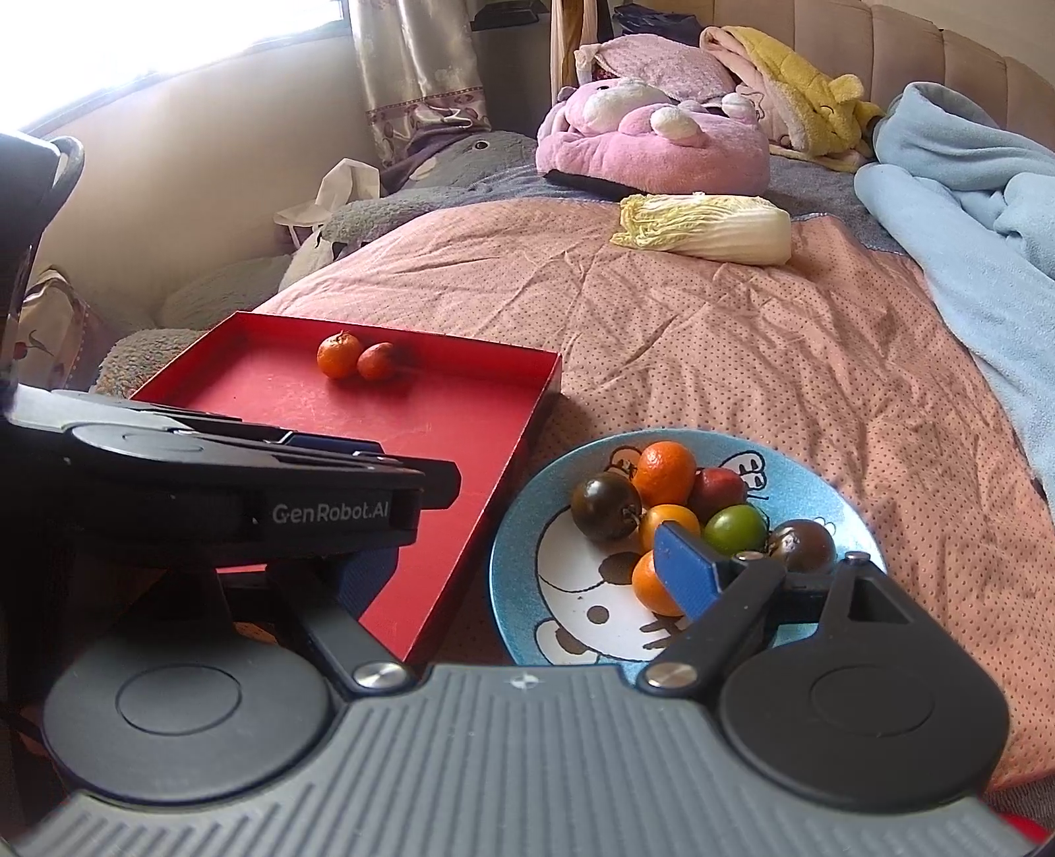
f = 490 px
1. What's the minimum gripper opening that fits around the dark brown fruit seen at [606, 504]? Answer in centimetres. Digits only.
3.6
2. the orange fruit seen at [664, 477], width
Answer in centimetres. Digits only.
3.3
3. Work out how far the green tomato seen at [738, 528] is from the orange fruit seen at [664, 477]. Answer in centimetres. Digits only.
4.8
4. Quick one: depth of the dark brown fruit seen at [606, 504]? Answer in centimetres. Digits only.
24.5
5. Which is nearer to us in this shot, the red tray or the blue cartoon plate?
blue cartoon plate
